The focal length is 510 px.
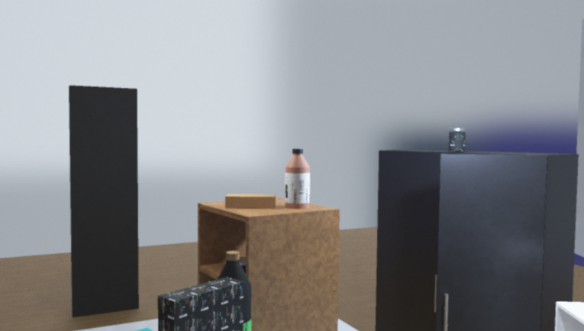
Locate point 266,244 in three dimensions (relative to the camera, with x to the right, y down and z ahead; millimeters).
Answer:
(-65, 197, 1268)

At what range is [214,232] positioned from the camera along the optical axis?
4.949 feet

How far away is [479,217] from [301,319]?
0.84m

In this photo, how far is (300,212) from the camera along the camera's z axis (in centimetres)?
132.7

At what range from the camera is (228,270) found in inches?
45.49

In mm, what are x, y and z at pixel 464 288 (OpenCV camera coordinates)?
(627, 447, 1847)

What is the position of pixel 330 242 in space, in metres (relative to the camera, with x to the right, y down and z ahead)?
(0.106, 0.211, 1.385)

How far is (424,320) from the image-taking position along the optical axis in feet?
7.12

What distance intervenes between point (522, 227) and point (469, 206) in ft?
0.64

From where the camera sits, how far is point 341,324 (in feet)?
5.17

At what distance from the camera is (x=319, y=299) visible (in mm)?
1373

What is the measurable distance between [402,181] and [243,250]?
3.097ft

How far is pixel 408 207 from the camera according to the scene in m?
2.21

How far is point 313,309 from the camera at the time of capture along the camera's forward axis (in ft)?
4.47

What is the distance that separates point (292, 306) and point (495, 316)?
91.3cm

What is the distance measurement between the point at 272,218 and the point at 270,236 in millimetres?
46

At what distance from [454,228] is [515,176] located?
280 millimetres

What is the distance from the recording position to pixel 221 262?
1526mm
